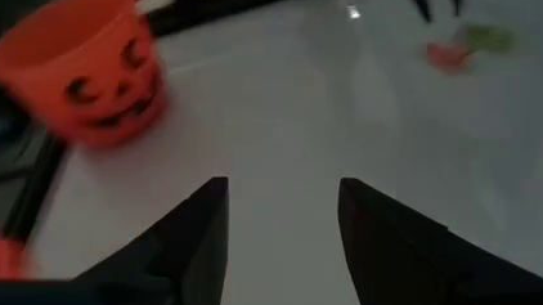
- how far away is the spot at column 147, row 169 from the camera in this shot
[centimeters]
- Around 44.3 centimeters.
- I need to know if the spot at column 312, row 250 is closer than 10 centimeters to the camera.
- No.
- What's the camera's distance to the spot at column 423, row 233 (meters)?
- That's 0.076 meters.
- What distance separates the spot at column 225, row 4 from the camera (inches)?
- It's 24.9 inches away.
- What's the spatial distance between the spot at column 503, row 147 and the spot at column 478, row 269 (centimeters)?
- Around 32.0 centimeters, point to point.
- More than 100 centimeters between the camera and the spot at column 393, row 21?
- No.
